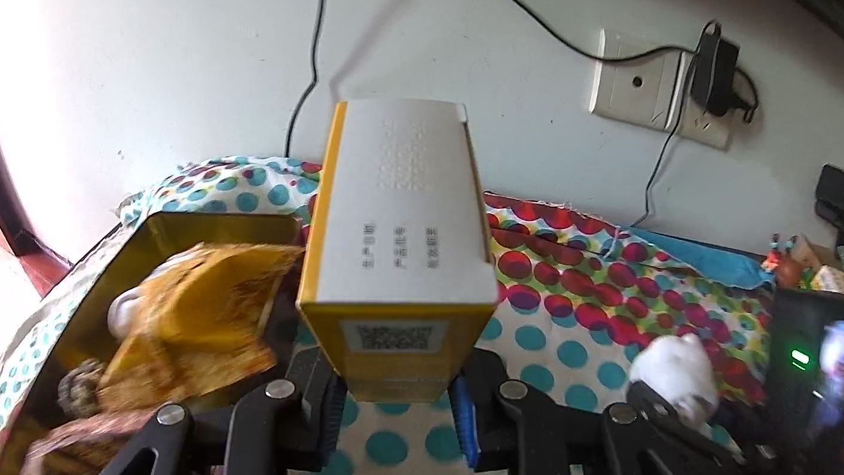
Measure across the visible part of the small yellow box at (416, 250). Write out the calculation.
True size: about 3.0 cm
Edges: (306, 250), (489, 250)
Size in pixels = 489 - 306 = 183 px
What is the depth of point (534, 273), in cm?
30.0
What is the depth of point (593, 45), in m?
0.274
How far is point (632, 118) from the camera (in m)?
0.292
